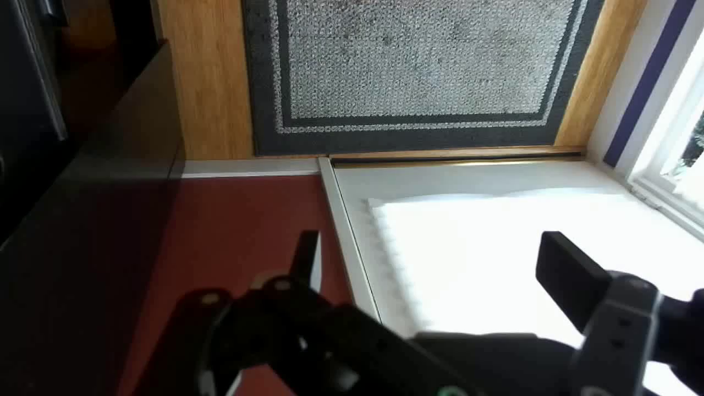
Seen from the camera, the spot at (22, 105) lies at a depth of 18.3 inches.
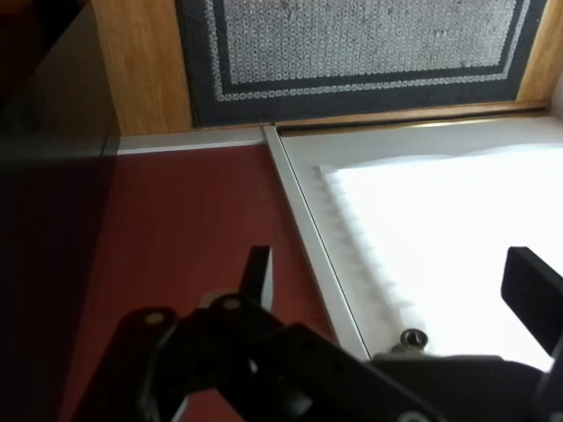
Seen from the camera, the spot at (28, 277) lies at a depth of 21.9 inches.
